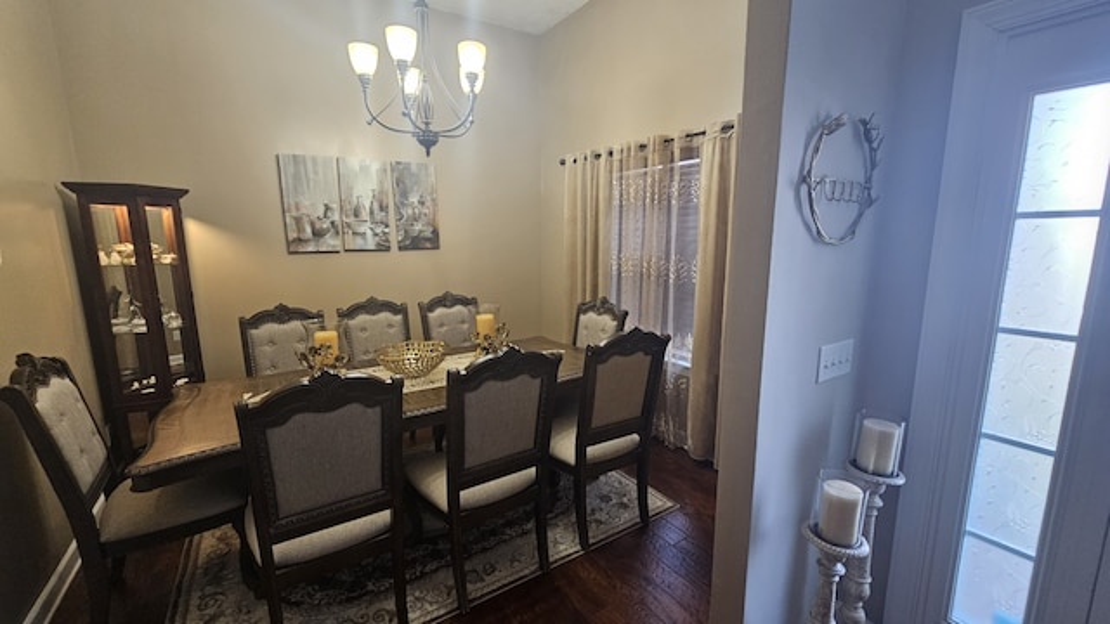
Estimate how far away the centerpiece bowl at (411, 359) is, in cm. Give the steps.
Endpoints: (377, 359), (444, 359)
Actual size: about 34.5 cm
Apparent size = 444 - 377 = 67 px
Focal length: about 440 px
Distance from the camera = focal length * actual size / apparent size = 440 * 34.5 / 67 = 226.6 cm
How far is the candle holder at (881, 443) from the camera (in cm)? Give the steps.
Endpoints: (882, 418), (873, 475)
Actual size: about 17.4 cm
Apparent size = sqrt((882 - 873)^2 + (475 - 418)^2) = 58 px
Distance from the camera = focal length * actual size / apparent size = 440 * 17.4 / 58 = 132.0 cm
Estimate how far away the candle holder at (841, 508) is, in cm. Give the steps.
Endpoints: (839, 468), (839, 547)
Actual size: about 21.7 cm
Apparent size = 547 - 468 = 79 px
Distance from the camera = focal length * actual size / apparent size = 440 * 21.7 / 79 = 120.9 cm
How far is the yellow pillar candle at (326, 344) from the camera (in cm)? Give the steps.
Endpoints: (331, 329), (331, 360)
Actual size: about 15.3 cm
Apparent size = 360 - 329 = 31 px
Distance from the camera = focal length * actual size / apparent size = 440 * 15.3 / 31 = 217.2 cm
